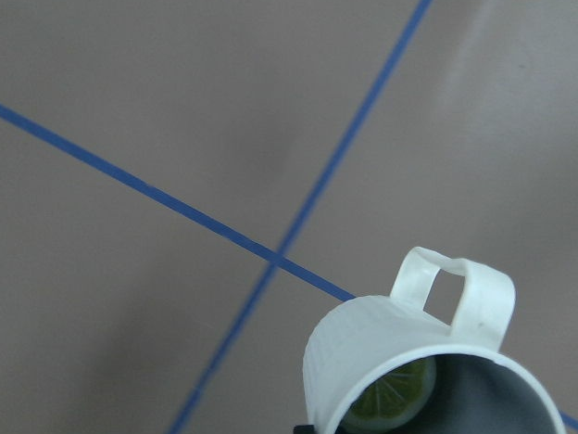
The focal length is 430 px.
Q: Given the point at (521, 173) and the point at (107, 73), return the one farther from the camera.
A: point at (521, 173)
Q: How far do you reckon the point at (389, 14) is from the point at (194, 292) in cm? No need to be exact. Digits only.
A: 31
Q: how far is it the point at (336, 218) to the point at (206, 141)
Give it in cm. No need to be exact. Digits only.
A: 14
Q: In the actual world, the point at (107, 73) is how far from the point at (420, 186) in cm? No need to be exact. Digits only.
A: 30
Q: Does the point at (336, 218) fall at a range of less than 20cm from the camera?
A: No
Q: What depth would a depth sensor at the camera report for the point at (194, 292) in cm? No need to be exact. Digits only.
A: 39
